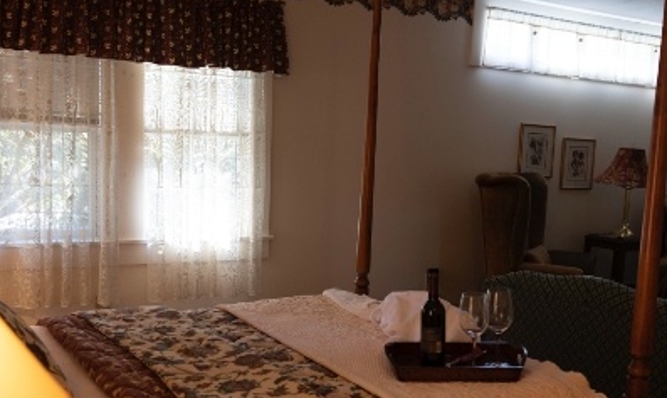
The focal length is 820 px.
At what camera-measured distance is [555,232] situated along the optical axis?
6.45 m

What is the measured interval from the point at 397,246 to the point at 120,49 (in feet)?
7.45

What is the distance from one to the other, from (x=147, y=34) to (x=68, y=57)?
0.44 m

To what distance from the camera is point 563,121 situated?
6369 millimetres

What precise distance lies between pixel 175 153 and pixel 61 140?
0.63 metres

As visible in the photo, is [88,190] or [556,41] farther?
[556,41]

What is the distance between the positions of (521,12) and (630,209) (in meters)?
2.02

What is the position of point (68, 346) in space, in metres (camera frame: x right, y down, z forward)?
(-0.86, 0.48, 2.67)

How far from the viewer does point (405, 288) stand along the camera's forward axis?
5731 millimetres

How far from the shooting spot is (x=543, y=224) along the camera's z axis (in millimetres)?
5982

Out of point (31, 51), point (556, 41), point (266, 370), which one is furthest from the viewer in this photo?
point (556, 41)

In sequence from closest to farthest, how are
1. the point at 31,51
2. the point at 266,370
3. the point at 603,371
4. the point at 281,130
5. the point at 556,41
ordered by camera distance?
the point at 266,370
the point at 603,371
the point at 31,51
the point at 281,130
the point at 556,41

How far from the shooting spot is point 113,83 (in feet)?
15.1

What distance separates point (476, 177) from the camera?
5.94 m

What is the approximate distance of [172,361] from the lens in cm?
242

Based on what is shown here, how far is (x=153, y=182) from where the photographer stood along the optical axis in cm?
476

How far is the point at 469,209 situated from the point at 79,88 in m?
2.87

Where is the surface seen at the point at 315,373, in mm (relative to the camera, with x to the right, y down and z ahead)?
(-53, 503, 2330)

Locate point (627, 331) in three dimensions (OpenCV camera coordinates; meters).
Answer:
(1.15, 0.52, 3.14)

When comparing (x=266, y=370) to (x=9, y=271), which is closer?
(x=266, y=370)

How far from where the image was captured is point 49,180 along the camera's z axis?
4442mm

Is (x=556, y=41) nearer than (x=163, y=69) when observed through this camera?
No

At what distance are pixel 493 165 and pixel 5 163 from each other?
335 centimetres
